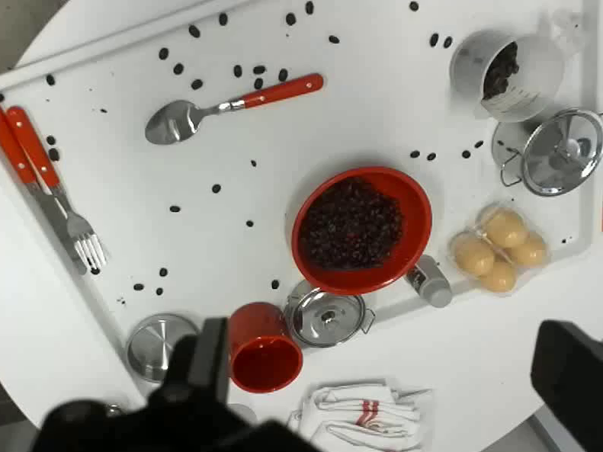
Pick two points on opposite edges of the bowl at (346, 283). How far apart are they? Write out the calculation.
Physical size ≈ 16.3 cm
Opposite edges: (293, 230), (430, 230)
Size in the image = 430 - 293 = 137 px
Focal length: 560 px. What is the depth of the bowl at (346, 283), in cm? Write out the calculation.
Distance = focal length * physical size / size in the image = 560 * 16.3 / 137 = 66.6 cm
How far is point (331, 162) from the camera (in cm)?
64.7
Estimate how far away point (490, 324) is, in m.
0.837
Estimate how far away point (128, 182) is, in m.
0.621
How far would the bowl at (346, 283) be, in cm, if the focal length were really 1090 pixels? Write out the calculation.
Distance = focal length * physical size / size in the image = 1090 * 16.3 / 137 = 129.7 cm
